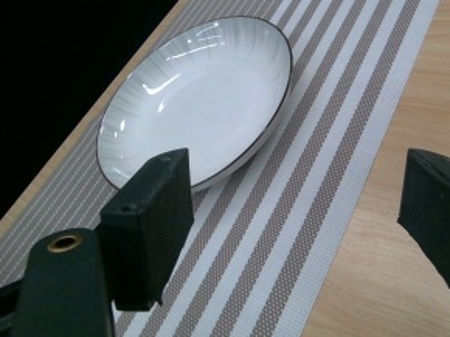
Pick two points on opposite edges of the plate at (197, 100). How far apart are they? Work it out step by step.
True size ≈ 17.5 cm
Opposite edges: (104, 175), (288, 43)
Size in the image = √((288 − 104)² + (175 − 43)²) = 226 px
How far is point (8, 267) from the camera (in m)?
0.291
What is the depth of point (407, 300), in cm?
16.3
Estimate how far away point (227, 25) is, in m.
0.310
